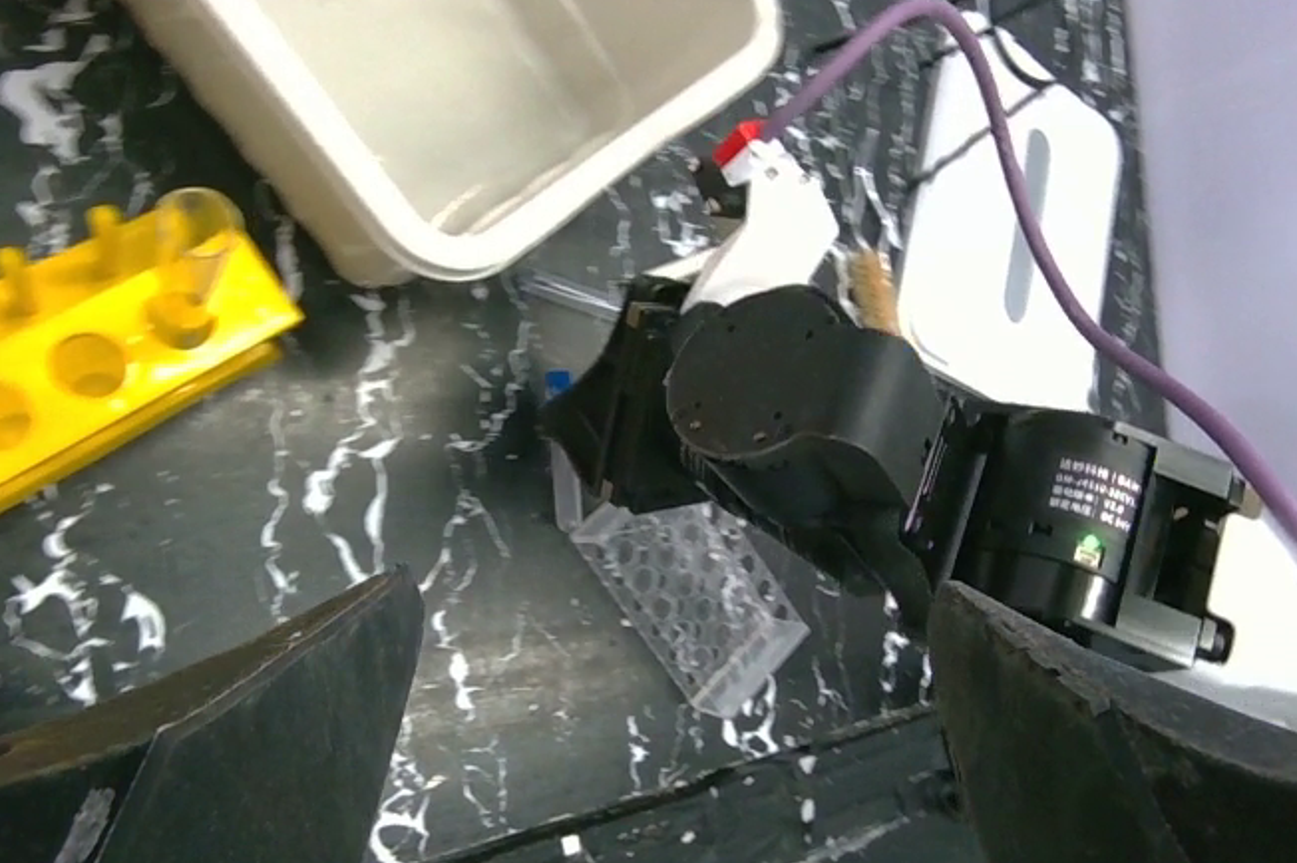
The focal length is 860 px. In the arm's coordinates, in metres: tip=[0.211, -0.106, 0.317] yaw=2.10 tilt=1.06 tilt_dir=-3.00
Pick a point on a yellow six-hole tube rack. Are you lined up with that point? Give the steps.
Yellow six-hole tube rack: pixel (12, 378)
Going straight down, the gripper lands at: (316, 545)
Error right in the picture ≈ -0.109 m
Error up in the picture ≈ 0.056 m
Picture right, in the arm's axes = (cos(yaw), sin(yaw)) = (cos(2.10), sin(2.10)) = (-0.505, 0.863)
Picture up, in the arm's axes = (-sin(yaw), cos(yaw)) = (-0.863, -0.505)
Move = error right * picture right + error up * picture up = -0.109 * (-0.505, 0.863) + 0.056 * (-0.863, -0.505) = (0.007, -0.122) m
Target = tip + move = (0.211, -0.106) + (0.007, -0.122) = (0.218, -0.228) m
Length of the move = sqrt(0.007^2 + (-0.122)^2) = 0.122 m
Lined up (within 0.02 m)? 0.122 >= 0.02, so no
